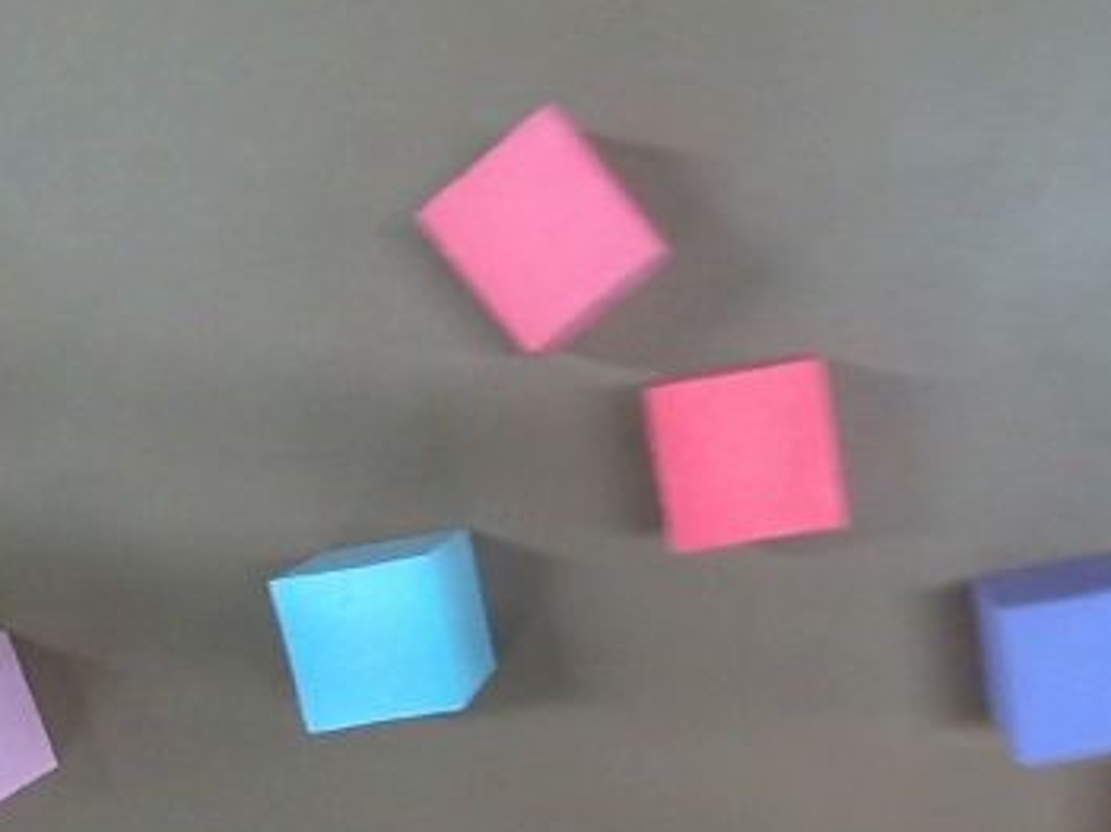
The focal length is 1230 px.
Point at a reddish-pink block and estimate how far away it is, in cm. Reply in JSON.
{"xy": [541, 230], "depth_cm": 41.3}
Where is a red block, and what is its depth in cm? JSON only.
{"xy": [744, 442], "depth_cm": 42.7}
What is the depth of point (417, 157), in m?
0.465
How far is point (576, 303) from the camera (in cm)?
41.9
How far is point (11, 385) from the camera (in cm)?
49.0
